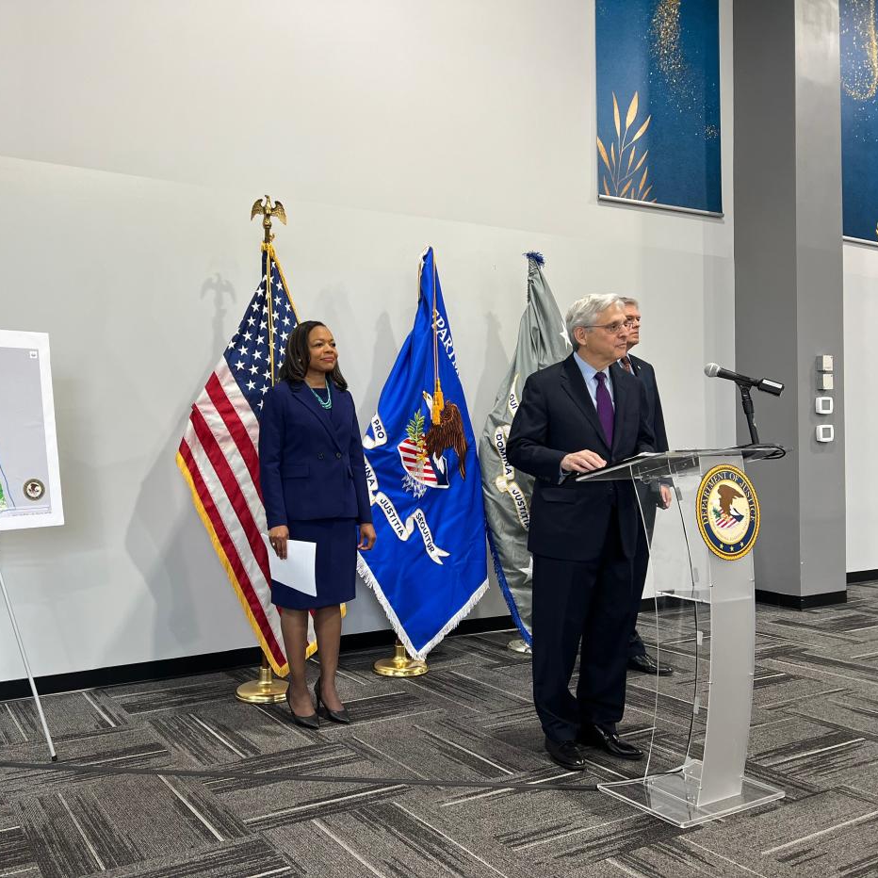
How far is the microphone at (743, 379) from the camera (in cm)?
251.8
